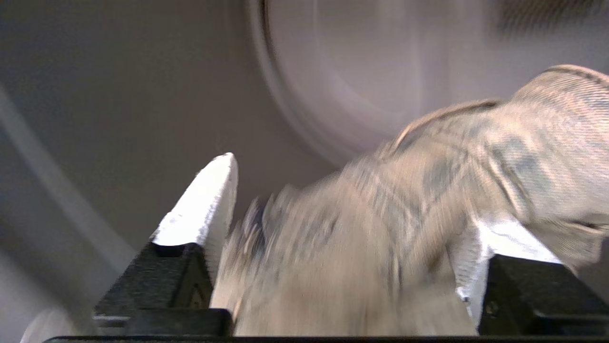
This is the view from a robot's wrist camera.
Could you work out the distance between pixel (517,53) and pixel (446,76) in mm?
around 113 millimeters
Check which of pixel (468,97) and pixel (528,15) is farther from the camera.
pixel (468,97)
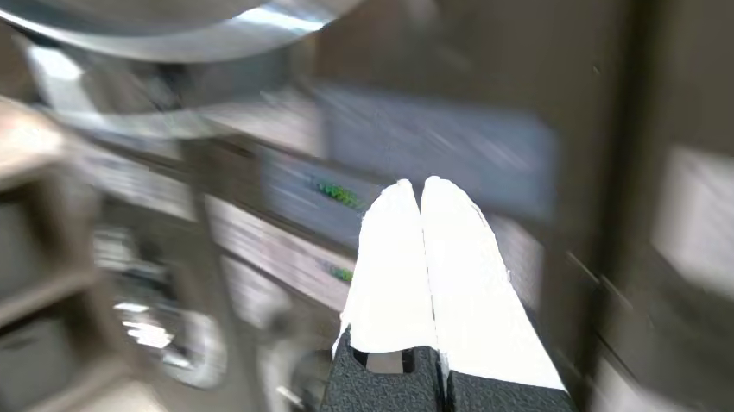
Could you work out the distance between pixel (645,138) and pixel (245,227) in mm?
around 638 millimeters
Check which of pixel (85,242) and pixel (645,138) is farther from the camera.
pixel (85,242)
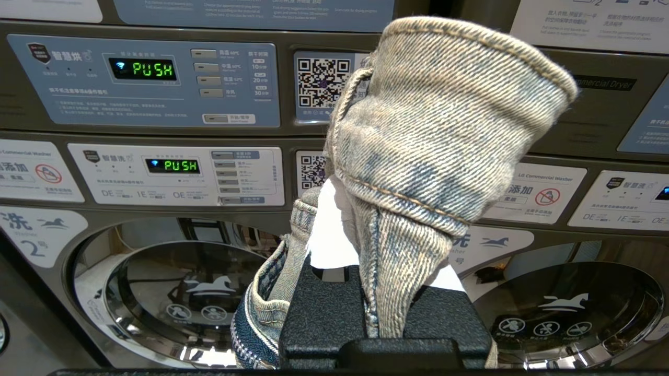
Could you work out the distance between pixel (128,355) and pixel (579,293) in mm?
around 1012 millimeters
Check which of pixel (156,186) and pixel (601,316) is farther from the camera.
pixel (601,316)
